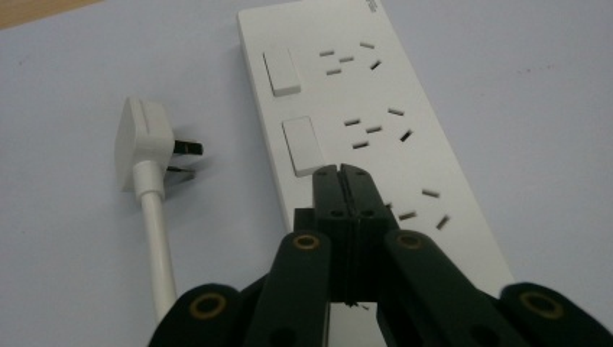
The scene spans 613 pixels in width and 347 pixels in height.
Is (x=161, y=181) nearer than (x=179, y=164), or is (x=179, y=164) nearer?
(x=161, y=181)

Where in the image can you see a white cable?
(158,250)

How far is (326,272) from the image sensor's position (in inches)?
2.44

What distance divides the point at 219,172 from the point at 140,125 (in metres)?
0.047

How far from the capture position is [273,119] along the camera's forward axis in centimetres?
15.2

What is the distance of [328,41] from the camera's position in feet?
0.563

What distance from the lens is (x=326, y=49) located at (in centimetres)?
16.9

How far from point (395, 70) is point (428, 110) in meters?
0.029

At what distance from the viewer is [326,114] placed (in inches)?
6.07

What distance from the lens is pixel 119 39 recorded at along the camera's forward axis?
19.7 cm

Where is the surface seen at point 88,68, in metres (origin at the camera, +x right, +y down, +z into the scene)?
(-0.132, -0.064, 0.188)

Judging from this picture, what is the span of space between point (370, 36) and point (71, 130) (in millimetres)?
174

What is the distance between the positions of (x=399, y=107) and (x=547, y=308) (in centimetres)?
11.7

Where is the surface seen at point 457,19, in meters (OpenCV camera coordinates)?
(0.105, -0.107, 0.217)

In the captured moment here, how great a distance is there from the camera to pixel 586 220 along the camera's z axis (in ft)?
0.544

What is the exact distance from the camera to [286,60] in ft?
0.535

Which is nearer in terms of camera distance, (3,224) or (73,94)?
(3,224)

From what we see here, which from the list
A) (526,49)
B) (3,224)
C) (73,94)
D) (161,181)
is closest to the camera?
(161,181)
